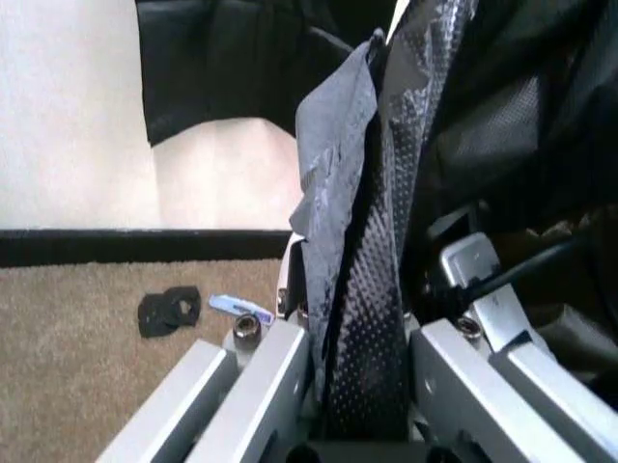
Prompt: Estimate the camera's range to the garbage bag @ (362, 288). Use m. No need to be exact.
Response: approx. 0.08 metres

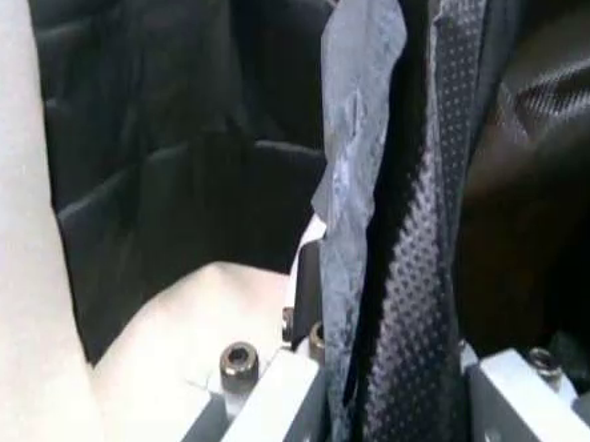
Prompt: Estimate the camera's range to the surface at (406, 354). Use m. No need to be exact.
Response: approx. 0.08 metres

